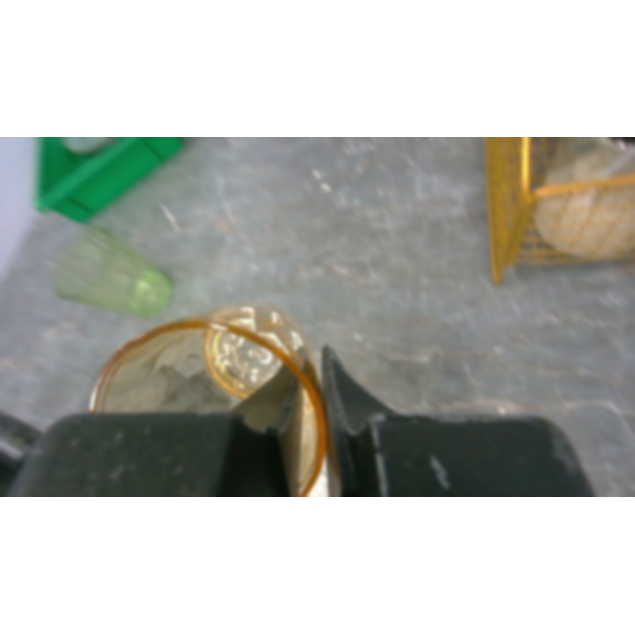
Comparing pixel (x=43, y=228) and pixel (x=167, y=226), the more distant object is pixel (x=43, y=228).
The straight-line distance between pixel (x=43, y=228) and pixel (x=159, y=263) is 33.5cm.
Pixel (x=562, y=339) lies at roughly 23.1cm from the camera.
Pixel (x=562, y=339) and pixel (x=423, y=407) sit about 11.0cm from each other.
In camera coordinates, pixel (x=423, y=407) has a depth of 25.1cm.
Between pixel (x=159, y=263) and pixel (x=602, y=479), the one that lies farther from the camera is pixel (x=159, y=263).
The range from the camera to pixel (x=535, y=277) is 25.0cm.
